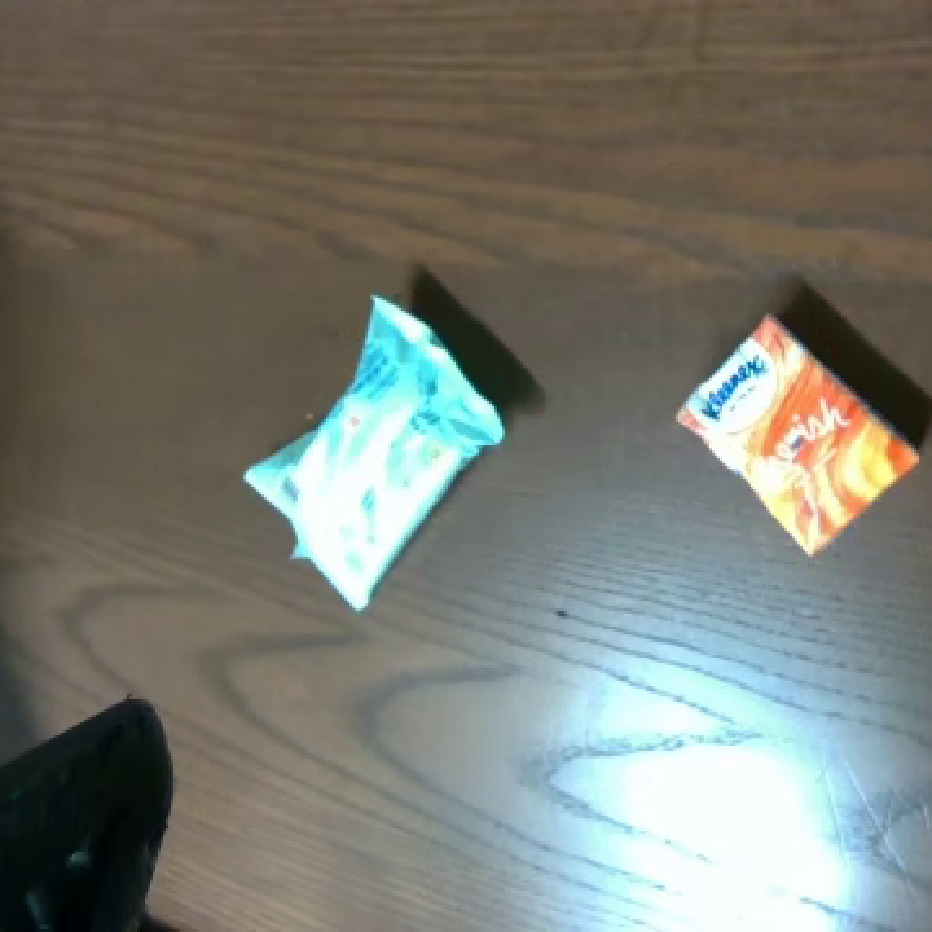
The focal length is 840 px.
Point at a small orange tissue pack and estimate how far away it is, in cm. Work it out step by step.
Pixel: (780, 418)
Edges: (725, 366), (866, 507)
Size in pixels = √((866 − 725)² + (507 − 366)²) = 199 px
Actual size ≈ 6.9 cm
Depth = focal length × actual size ÷ size in pixels = 840 × 6.9 ÷ 199 = 29.1 cm
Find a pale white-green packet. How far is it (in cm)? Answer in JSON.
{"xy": [355, 480], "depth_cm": 36.8}
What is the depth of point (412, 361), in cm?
35.7
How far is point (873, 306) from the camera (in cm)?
31.3
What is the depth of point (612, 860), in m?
0.369
